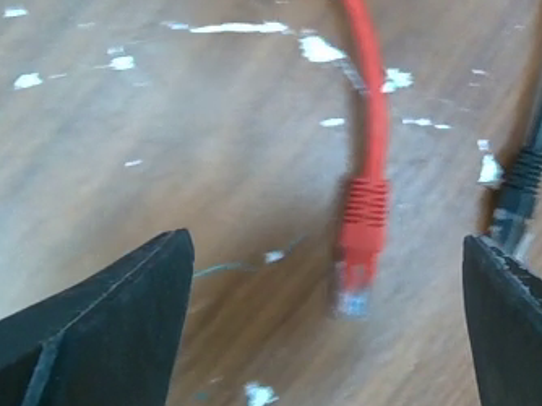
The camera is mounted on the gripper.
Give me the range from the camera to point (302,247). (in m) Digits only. 0.200
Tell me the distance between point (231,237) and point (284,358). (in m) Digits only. 0.041
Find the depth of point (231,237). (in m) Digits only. 0.197
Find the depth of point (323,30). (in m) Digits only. 0.197
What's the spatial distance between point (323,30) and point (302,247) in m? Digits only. 0.069
